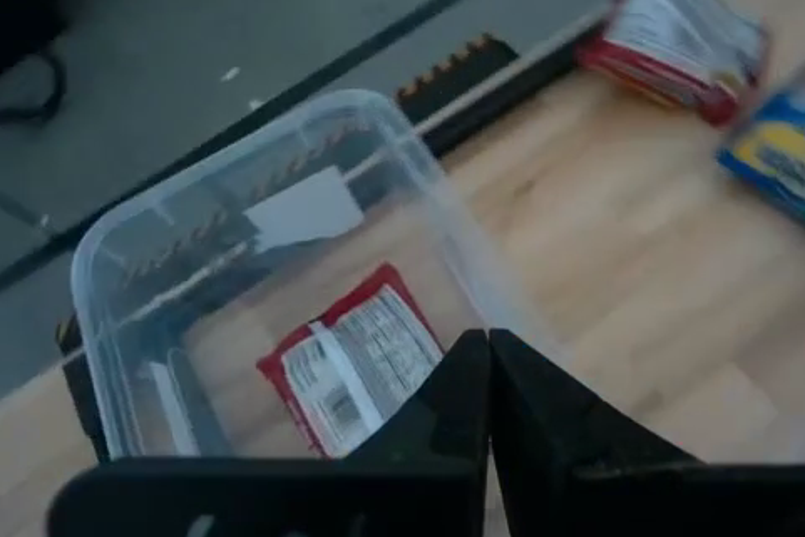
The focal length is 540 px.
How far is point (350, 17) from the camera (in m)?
1.737
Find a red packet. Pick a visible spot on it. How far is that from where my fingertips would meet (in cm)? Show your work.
Where the fingertips would meet: at (495, 360), depth ≈ 11.0 cm
Red packet: at (350, 363), depth ≈ 35.9 cm
Forward = object depth - fingertip depth = 35.9 - 11.0 = 24.9 cm
Right of the fingertips ≈ -7.3 cm
Down from the fingertips ≈ 4.6 cm
Distance = √(forward² + right² + down²) = √(24.9² + (-7.3)² + 4.6²) = 26.4 cm
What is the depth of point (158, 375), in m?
0.323
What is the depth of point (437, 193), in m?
0.286
